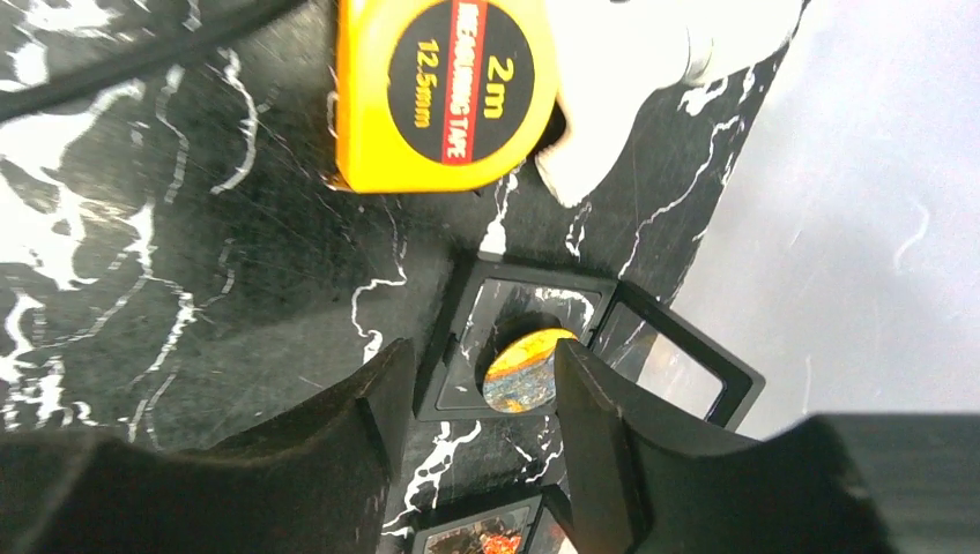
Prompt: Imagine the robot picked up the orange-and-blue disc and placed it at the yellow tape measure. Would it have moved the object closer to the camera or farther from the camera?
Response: Closer.

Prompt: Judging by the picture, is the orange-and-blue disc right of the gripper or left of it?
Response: Right.

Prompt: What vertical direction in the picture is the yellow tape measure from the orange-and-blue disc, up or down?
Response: Up.

